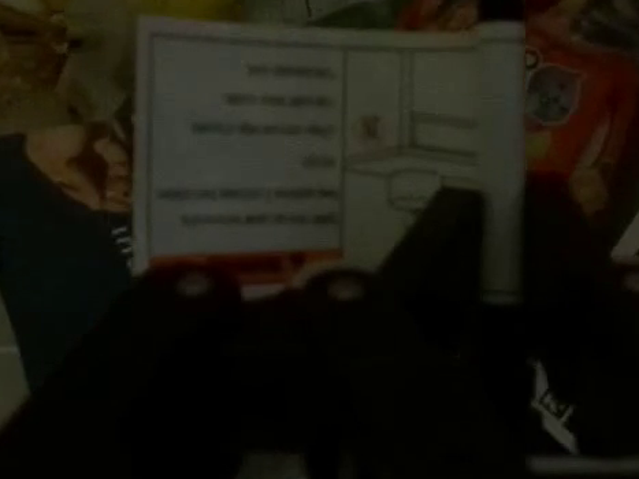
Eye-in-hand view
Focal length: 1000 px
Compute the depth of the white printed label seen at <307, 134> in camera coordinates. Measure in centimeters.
Around 16.9 cm.
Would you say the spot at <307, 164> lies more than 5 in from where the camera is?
Yes.
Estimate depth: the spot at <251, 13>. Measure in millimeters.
The depth is 690 mm.
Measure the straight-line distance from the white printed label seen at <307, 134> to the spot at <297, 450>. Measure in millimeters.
They're about 61 mm apart.
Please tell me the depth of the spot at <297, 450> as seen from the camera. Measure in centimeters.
12.6 cm from the camera.
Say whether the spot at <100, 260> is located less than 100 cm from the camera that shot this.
Yes.
